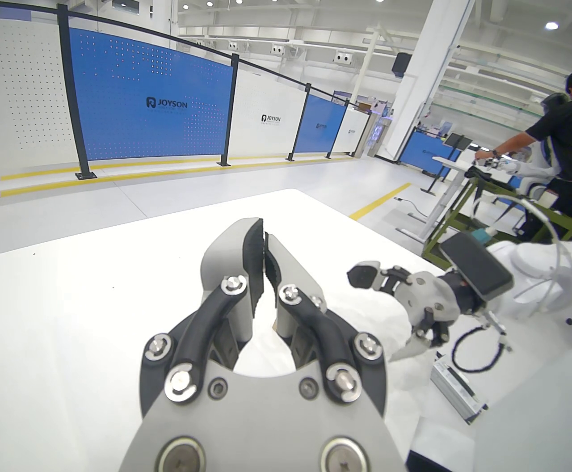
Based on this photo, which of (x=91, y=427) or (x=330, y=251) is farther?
(x=330, y=251)

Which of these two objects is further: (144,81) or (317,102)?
(317,102)

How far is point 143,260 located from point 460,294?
0.49 meters

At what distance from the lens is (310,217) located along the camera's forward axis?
2.252 feet

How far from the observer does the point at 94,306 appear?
292mm

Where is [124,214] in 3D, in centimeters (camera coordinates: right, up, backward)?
(-100.4, 16.4, -144.2)

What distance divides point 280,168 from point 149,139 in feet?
5.65

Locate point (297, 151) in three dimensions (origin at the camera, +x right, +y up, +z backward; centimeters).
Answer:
(47.2, 153.9, -374.6)

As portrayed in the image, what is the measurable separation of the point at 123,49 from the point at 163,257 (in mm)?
2022

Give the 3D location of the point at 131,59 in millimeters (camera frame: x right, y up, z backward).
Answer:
(-1083, 1390, -1544)

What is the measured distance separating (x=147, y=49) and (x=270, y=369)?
7.680 ft

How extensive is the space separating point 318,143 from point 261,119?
63.91 inches

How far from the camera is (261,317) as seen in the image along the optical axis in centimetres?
34.3

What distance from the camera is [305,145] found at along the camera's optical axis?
3.81 m

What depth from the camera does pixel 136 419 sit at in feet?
0.68

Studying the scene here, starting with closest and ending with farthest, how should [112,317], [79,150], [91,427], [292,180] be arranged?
[91,427], [112,317], [79,150], [292,180]

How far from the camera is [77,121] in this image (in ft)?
4.95

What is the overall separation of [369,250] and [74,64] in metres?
2.18

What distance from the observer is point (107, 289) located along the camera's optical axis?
320mm

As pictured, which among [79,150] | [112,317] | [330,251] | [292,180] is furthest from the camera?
[292,180]

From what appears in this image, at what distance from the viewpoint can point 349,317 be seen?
1.283ft

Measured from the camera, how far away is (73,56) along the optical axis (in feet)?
4.23

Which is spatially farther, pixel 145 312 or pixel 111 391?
pixel 145 312
